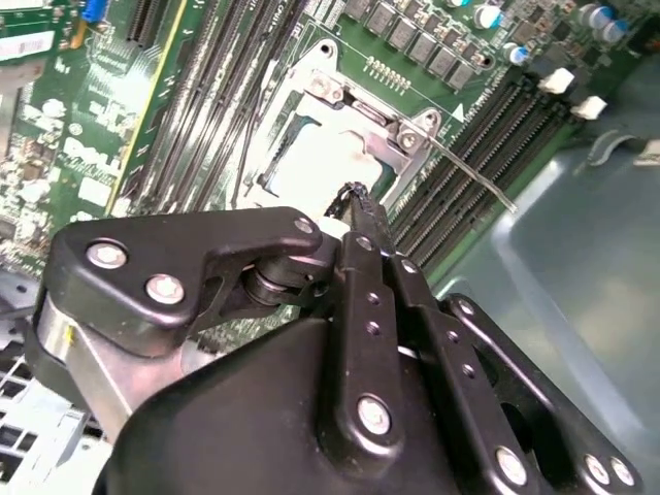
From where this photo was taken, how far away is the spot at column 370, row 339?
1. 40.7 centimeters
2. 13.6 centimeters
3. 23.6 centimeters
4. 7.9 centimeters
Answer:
4
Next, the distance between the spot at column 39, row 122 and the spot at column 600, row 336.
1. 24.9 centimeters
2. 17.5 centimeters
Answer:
1
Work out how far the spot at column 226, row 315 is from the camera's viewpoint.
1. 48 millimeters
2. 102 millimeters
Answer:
2
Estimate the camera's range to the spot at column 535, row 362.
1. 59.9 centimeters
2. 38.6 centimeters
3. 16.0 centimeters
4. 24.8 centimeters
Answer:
3
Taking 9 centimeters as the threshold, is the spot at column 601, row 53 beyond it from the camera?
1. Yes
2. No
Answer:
1
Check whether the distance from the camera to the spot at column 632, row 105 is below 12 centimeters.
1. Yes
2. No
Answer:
2
